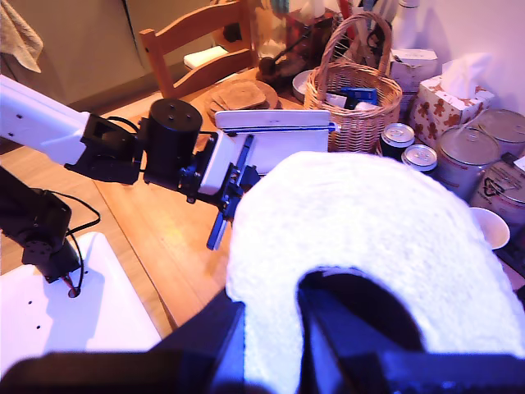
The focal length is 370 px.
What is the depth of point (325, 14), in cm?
99.7
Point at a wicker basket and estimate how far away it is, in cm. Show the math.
Location: (362, 126)
Edges: (307, 81), (397, 83)
Size in pixels = √((397 - 307)² + (83 - 81)²) = 90 px
Real size ≈ 19.0 cm
Distance = focal length · real size / size in pixels = 370 · 19.0 / 90 = 78.1 cm
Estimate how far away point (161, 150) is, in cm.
44.4
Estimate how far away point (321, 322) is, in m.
0.090
